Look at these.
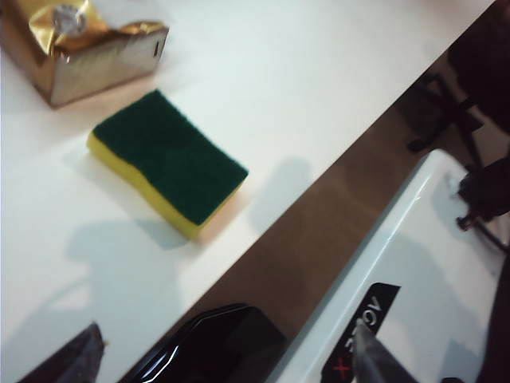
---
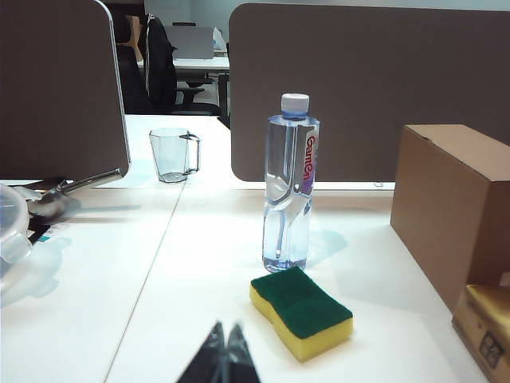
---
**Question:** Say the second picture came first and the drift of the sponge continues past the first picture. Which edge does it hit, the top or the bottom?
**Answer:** the top

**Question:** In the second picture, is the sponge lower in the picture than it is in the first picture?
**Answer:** yes

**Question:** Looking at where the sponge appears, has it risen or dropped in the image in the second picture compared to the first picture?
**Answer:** dropped

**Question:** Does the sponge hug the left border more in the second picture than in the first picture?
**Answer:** no

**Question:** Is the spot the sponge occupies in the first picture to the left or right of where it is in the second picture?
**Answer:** left

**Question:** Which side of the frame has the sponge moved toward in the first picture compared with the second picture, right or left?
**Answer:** left

